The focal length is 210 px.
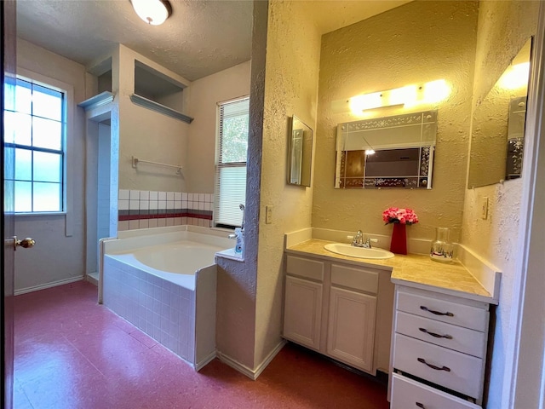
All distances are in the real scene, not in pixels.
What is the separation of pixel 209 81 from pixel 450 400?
358cm

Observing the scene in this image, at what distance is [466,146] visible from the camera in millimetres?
1546

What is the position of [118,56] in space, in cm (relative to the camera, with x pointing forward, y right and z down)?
(235, -168, -162)

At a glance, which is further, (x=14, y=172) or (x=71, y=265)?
(x=71, y=265)

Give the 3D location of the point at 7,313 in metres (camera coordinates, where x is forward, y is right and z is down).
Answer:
(0.71, -0.87, 0.36)

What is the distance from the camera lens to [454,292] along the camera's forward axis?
3.37ft

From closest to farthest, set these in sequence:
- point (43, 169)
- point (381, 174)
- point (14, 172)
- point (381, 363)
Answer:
point (14, 172) → point (381, 363) → point (381, 174) → point (43, 169)

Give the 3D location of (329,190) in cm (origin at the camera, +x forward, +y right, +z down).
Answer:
(205, 55, -13)

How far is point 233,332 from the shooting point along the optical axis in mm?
1545

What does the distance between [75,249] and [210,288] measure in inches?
95.3

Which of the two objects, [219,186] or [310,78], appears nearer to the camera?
[310,78]

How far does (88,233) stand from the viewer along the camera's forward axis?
2881mm

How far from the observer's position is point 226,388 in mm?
1370

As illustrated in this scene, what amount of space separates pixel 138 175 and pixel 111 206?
18.2 inches

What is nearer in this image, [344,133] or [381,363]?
[381,363]

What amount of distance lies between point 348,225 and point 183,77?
2886mm

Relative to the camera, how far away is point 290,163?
1.71 m

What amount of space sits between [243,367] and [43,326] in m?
1.82

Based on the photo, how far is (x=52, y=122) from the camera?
101 inches

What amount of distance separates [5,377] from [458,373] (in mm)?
1809

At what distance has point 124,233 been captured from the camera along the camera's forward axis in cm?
246

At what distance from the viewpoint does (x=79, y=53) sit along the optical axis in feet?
8.25

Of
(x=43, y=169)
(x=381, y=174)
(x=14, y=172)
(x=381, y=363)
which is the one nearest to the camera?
(x=14, y=172)
